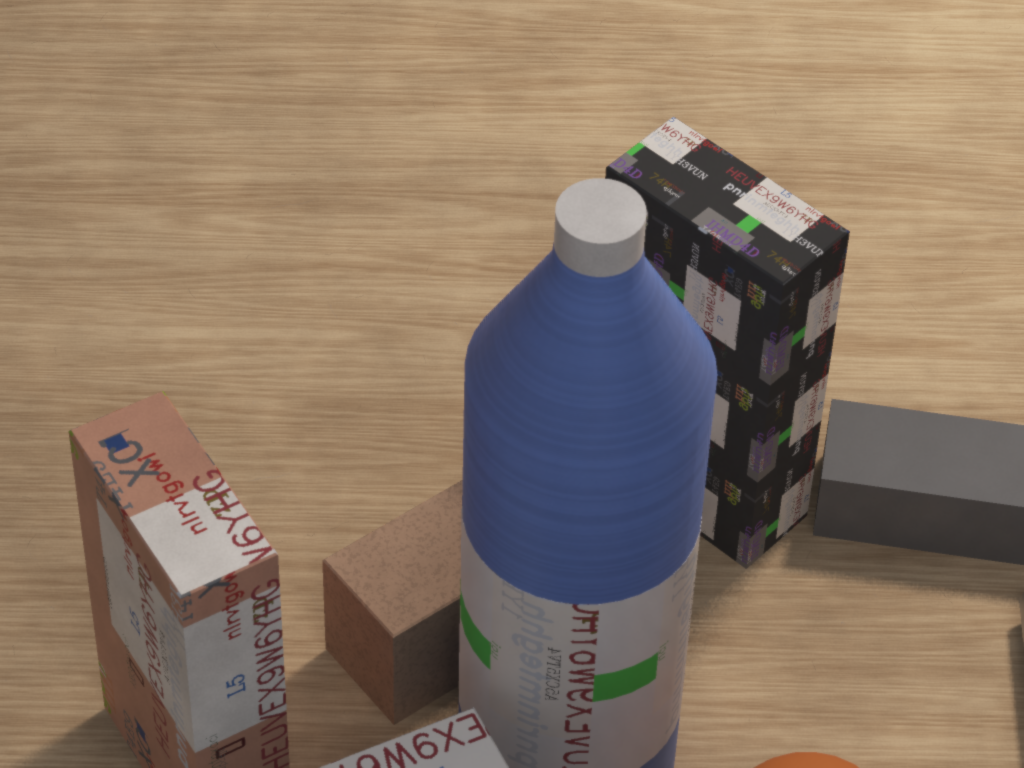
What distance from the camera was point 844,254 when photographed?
1212 mm

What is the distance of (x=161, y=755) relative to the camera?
120.4 cm

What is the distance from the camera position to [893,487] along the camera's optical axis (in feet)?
4.263

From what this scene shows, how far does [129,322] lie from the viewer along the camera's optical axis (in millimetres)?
1402

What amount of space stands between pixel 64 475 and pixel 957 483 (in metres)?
0.383

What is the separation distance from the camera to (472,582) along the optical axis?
1.140 meters

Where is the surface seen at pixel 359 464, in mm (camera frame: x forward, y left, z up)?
(1351, 66, -35)

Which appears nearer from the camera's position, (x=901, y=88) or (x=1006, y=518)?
(x=1006, y=518)

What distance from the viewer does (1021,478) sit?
4.279 feet

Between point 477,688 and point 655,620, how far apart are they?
88 mm

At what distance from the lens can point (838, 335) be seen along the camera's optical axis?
1.407 meters

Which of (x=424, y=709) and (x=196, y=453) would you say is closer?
(x=196, y=453)

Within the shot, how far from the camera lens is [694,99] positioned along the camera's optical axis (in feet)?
4.944

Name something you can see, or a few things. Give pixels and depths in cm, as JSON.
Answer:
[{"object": "box", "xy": [751, 320], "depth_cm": 121.2}]

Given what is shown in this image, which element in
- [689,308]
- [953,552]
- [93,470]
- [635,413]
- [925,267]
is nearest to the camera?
[635,413]

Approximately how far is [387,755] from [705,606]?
20.7cm

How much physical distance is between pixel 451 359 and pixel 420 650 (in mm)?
196

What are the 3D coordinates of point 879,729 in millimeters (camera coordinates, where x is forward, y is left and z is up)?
(1265, -150, -141)
